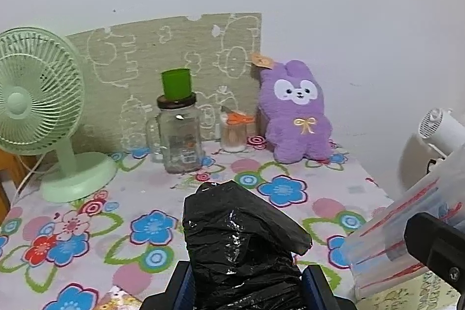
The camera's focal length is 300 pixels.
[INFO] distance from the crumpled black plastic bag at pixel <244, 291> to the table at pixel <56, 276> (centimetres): 36.4
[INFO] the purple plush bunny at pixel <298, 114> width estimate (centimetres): 11.6
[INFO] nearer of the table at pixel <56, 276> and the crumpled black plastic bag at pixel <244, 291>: crumpled black plastic bag
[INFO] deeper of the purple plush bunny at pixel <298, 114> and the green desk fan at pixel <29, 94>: purple plush bunny
